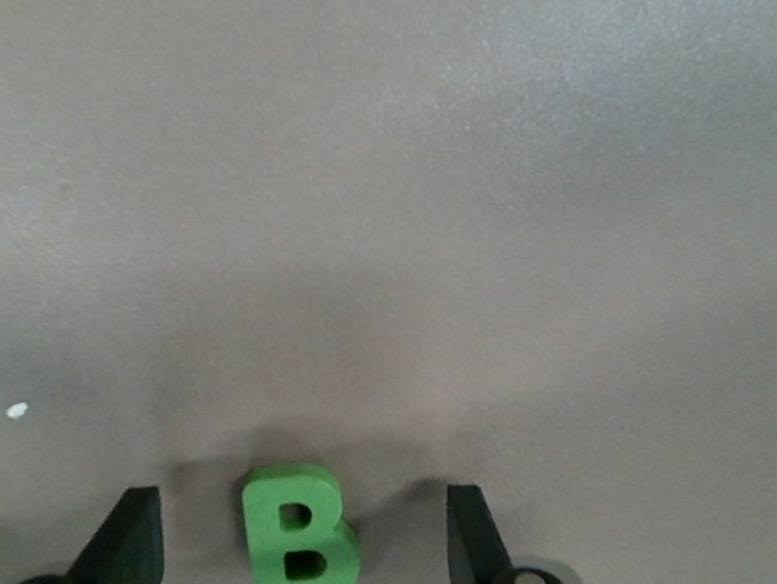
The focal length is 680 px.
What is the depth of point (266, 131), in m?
0.154
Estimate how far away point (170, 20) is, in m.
0.151
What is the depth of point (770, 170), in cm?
15.5
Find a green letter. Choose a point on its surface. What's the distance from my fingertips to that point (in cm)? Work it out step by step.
Where the fingertips would meet: pixel (302, 512), depth ≈ 16.4 cm
Green letter: pixel (298, 535), depth ≈ 15.4 cm
Ahead = object depth − fingertip depth = 15.4 − 16.4 = -1.0 cm
Right of the fingertips ≈ 0.0 cm
Down from the fingertips ≈ 0.2 cm
Total distance = √(ahead² + right² + down²) = √((-1.0)² + 0.0² + 0.2²) = 1.0 cm
